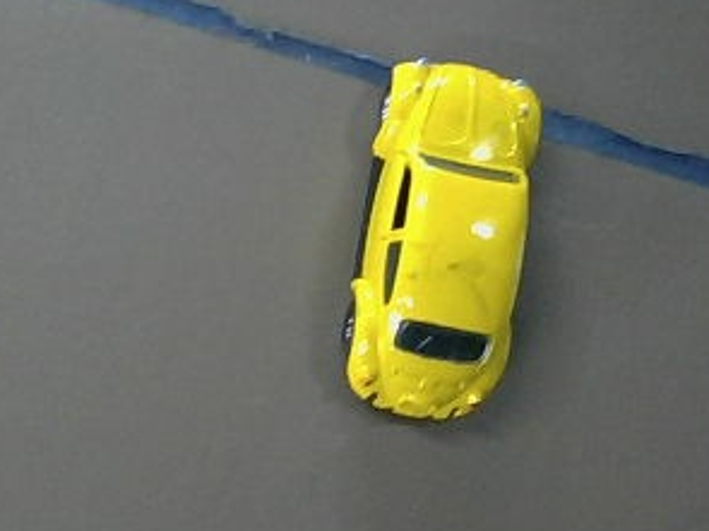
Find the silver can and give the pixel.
I can't see the silver can here.
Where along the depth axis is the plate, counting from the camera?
I can't find the plate in this picture.
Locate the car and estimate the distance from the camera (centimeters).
(445,241), 31.8 centimetres
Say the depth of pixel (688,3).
Around 38.6 centimetres
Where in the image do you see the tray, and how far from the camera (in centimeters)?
I can't spot any tray.
